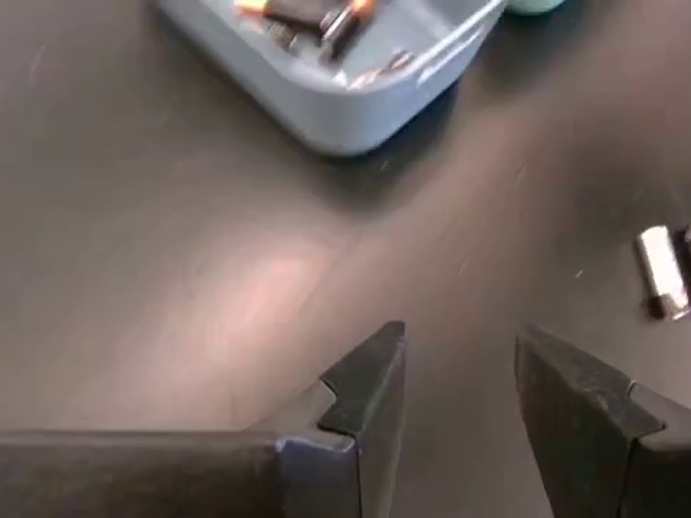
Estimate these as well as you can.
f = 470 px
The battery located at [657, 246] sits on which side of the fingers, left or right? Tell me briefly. Pretty sure it's right.
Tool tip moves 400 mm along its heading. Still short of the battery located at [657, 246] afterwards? no
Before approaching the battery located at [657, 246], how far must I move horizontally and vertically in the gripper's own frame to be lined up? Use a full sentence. Move the gripper 128 mm to the right and 26 mm down.
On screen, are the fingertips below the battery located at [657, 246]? Yes.
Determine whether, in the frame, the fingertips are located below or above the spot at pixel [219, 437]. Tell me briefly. In the frame, the fingertips are above the spot at pixel [219, 437].
